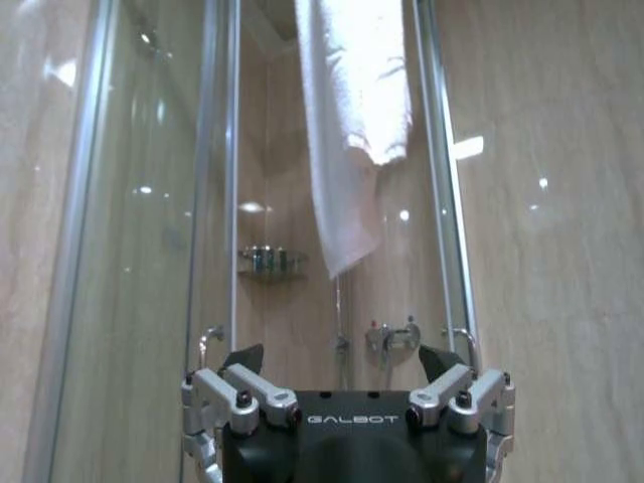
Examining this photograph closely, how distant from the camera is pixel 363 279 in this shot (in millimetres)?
1303

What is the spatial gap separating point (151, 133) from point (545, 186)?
1218mm

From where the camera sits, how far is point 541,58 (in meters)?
1.19

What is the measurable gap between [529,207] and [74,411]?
1345 mm

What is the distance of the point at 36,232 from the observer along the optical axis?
28.32 inches

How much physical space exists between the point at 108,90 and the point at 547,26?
1.44 m

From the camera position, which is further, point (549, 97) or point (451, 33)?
point (451, 33)

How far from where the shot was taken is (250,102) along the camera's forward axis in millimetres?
1499

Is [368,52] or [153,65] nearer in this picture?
[368,52]

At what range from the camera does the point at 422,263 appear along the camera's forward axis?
1.23 meters

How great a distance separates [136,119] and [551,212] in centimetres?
127.6

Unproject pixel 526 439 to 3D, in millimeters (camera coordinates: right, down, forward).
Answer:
(605, 437, 993)

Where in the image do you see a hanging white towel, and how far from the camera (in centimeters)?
(352, 111), 52.3 centimeters

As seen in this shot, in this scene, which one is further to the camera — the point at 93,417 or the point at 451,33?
the point at 451,33

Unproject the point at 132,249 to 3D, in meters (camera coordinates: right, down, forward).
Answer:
(-0.463, 0.004, 0.783)

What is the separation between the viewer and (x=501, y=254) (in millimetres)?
1121

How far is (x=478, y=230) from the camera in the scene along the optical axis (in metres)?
1.17

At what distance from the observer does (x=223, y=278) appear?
59.1cm
